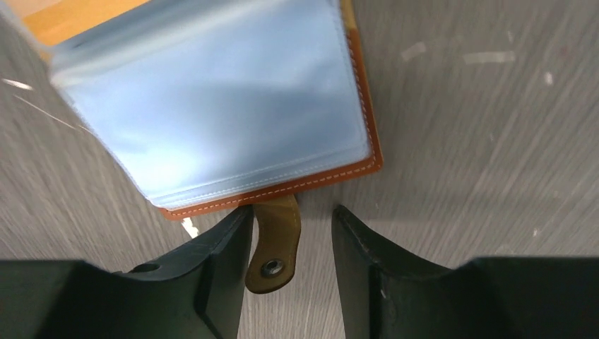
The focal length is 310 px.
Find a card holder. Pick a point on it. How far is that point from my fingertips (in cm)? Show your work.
Where the fingertips would meet: pixel (289, 210), depth: about 14.9 cm
Card holder: pixel (215, 87), depth: about 9.9 cm
Forward = object depth - fingertip depth = 9.9 - 14.9 = -5.0 cm
Right of the fingertips: about -2.3 cm
Down from the fingertips: about -4.6 cm
Distance = sqrt(forward^2 + right^2 + down^2) = sqrt((-5.0)^2 + (-2.3)^2 + (-4.6)^2) = 7.2 cm
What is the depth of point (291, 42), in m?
0.09
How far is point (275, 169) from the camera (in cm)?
12.0
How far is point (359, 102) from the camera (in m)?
0.10
